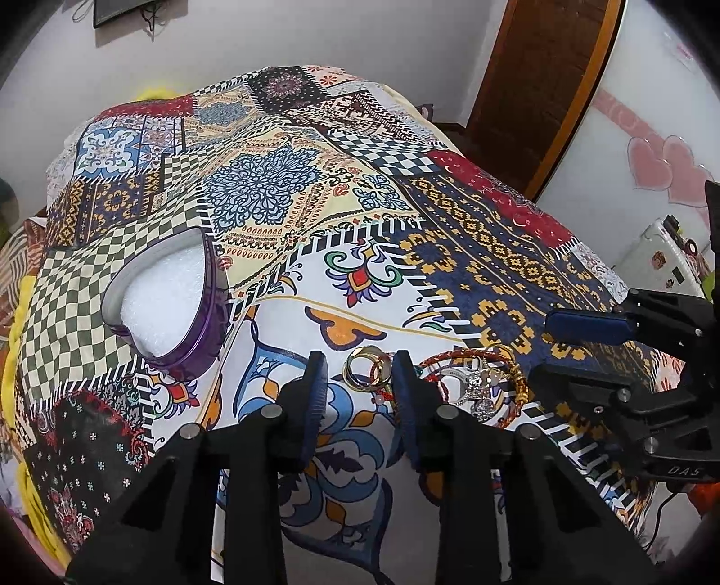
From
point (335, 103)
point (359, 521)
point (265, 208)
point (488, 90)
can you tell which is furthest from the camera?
point (488, 90)

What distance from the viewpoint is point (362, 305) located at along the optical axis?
151 millimetres

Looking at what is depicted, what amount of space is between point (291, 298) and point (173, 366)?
0.271ft

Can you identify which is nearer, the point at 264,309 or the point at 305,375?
the point at 305,375

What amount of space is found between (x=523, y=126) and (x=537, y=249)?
1736mm

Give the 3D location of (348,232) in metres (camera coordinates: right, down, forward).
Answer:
(-0.008, -0.039, 0.185)

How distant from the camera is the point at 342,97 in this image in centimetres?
49.0

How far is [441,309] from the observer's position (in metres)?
0.152

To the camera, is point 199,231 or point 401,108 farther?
point 401,108

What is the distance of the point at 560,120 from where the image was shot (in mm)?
1041

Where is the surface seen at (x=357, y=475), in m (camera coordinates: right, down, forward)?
(-0.001, 0.076, 0.094)

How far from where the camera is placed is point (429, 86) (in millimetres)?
1443

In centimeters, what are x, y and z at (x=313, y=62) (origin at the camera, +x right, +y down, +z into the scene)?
(-23.5, -112.5, 101.2)

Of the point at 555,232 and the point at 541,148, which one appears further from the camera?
the point at 541,148

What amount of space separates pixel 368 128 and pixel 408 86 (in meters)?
1.406

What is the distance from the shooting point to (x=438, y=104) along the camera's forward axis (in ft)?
5.304

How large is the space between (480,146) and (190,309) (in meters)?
2.152

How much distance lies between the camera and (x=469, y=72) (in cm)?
143.2

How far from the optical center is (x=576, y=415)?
97 mm

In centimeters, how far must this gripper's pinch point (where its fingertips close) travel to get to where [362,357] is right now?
0.2

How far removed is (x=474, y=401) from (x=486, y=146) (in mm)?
2086

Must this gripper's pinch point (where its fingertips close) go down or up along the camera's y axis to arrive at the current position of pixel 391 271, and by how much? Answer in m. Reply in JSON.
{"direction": "up", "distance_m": 0.046}

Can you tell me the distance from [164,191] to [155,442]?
12.33 inches

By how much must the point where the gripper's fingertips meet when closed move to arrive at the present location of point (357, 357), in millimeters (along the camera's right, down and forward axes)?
(-1, -2, 1)

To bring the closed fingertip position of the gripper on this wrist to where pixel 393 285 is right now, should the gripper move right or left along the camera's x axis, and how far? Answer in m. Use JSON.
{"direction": "right", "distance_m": 0.020}

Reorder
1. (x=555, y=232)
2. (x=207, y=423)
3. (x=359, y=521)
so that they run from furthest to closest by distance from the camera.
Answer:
(x=555, y=232)
(x=207, y=423)
(x=359, y=521)

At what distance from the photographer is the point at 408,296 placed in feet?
0.520
